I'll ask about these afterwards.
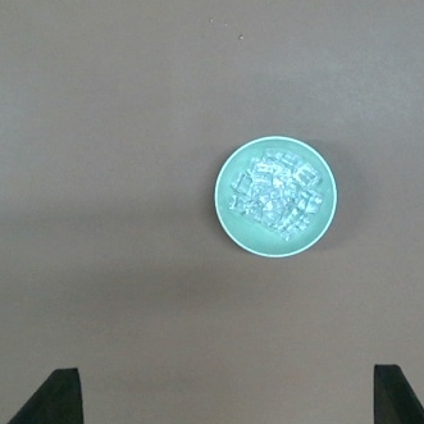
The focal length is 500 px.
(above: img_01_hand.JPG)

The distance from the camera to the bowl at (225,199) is 22.5 inches.
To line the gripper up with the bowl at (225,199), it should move 1.0 inches to the left and 0.3 inches up.
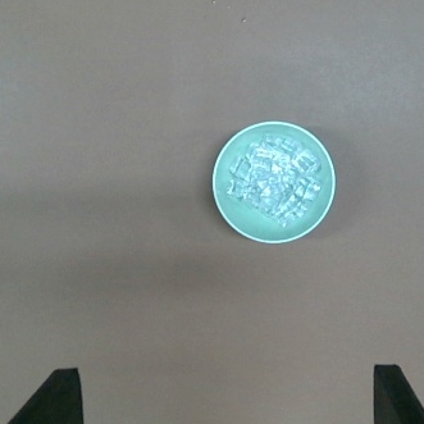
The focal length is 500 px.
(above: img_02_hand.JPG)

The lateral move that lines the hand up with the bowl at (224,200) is 1.0 inches to the left.
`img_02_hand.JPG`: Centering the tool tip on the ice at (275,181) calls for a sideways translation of 1.3 inches to the right.
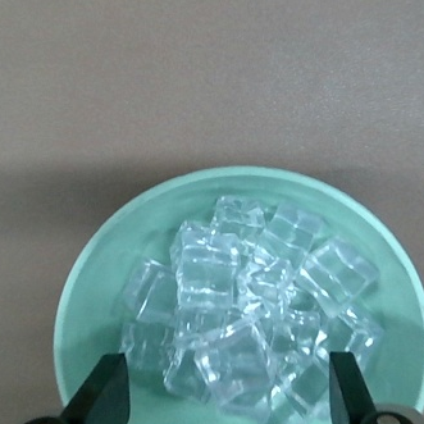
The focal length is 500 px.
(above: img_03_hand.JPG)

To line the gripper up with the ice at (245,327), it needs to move 0.2 inches to the right.
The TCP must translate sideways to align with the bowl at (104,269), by 1.9 inches to the left.
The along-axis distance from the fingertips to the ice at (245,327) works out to 1.6 inches.
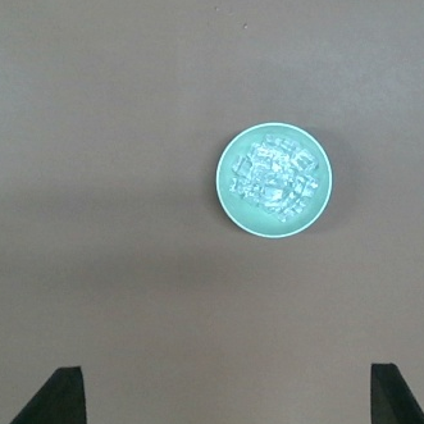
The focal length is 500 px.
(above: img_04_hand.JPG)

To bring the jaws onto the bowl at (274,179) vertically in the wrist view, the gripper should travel 1.0 inches up.
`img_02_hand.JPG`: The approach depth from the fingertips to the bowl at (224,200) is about 16.1 inches.
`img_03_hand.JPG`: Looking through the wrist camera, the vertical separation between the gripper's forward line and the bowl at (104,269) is 1.1 inches up.
